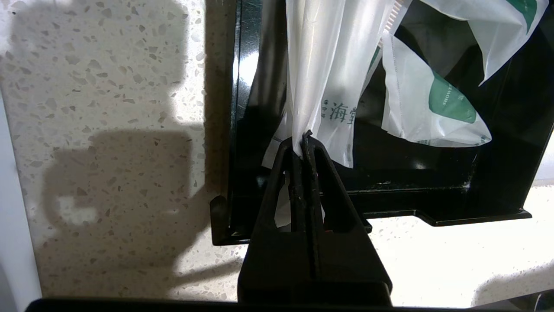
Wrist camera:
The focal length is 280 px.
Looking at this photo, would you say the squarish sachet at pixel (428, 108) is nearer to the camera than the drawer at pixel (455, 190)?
yes
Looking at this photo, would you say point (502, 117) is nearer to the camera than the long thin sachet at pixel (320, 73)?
no
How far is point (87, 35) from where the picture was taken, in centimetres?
14.2
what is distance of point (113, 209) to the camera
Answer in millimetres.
167
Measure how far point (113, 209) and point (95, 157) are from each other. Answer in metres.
0.033
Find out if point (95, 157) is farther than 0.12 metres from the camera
yes
